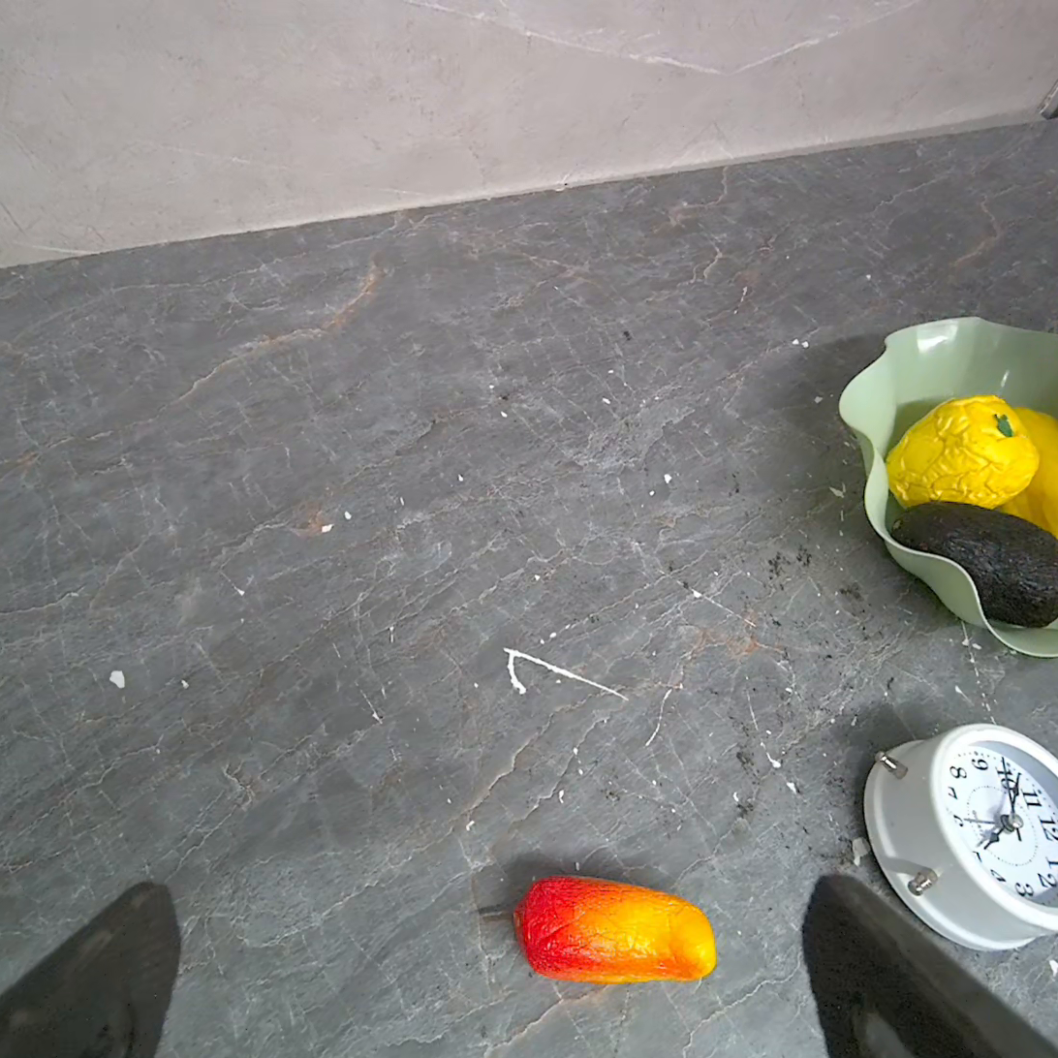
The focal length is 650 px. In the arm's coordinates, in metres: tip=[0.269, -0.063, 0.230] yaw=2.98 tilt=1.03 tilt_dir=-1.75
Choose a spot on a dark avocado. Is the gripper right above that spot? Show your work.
Dark avocado: at (995, 557)
Spot straight below the gripper: (471, 984)
Gap right in the picture ~ 0.286 m
Gap up in the picture ~ 0.181 m
Picture right, in the arm's axes = (cos(yaw), sin(yaw)) = (cos(2.98), sin(2.98)) = (-0.987, 0.161)
Picture up, in the arm's axes = (-sin(yaw), cos(yaw)) = (-0.161, -0.987)
Move = gap right * picture right + gap up * picture up = 0.286 * (-0.987, 0.161) + 0.181 * (-0.161, -0.987) = (-0.311, -0.133) m
New position = tip + move = (0.269, -0.063) + (-0.311, -0.133) = (-0.042, -0.196) m
Length of the move = sqrt((-0.311)**2 + (-0.133)**2) = 0.338 m
Lined up (within 0.02 m)? 0.338 >= 0.02, so no
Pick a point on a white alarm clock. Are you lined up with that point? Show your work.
White alarm clock: at (995, 838)
Spot straight below the gripper: (471, 984)
Gap right in the picture ~ 0.228 m
Gap up in the picture ~ 0.046 m
Picture right, in the arm's axes = (cos(yaw), sin(yaw)) = (cos(2.98), sin(2.98)) = (-0.987, 0.161)
Picture up, in the arm's axes = (-sin(yaw), cos(yaw)) = (-0.161, -0.987)
Move = gap right * picture right + gap up * picture up = 0.228 * (-0.987, 0.161) + 0.046 * (-0.161, -0.987) = (-0.232, -0.009) m
New position = tip + move = (0.269, -0.063) + (-0.232, -0.009) = (0.037, -0.072) m
Length of the move = sqrt((-0.232)**2 + (-0.009)**2) = 0.232 m
Lined up (within 0.02 m)? 0.232 >= 0.02, so no
